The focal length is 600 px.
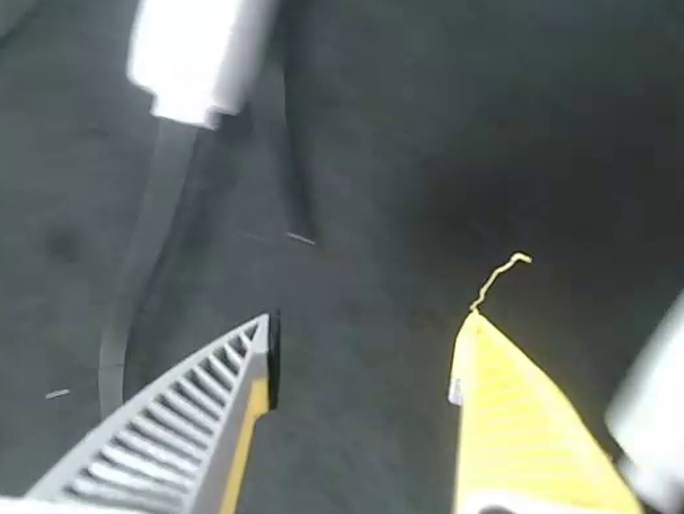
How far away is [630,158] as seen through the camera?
0.163 m

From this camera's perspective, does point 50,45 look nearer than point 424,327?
No

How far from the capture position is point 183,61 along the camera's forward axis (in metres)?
0.177

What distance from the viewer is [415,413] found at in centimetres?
17.8

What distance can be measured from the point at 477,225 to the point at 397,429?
64 mm

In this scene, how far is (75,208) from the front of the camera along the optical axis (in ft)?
0.649

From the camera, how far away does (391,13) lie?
0.574ft

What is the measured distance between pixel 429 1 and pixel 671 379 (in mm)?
119

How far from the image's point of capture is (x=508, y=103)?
0.169 metres

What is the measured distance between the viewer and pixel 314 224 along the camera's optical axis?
18.1 centimetres

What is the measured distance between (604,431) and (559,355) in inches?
0.90

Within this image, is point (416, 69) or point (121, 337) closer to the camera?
point (416, 69)

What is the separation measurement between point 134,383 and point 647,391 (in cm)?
15.0

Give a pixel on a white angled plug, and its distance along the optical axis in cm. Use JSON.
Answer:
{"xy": [196, 25], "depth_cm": 17.7}

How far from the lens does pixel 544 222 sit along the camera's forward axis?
0.168 meters

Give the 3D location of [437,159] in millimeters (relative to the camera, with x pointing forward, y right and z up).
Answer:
(173, 28, 28)

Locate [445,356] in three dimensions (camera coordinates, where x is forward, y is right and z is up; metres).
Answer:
(0.175, 0.030, -0.029)
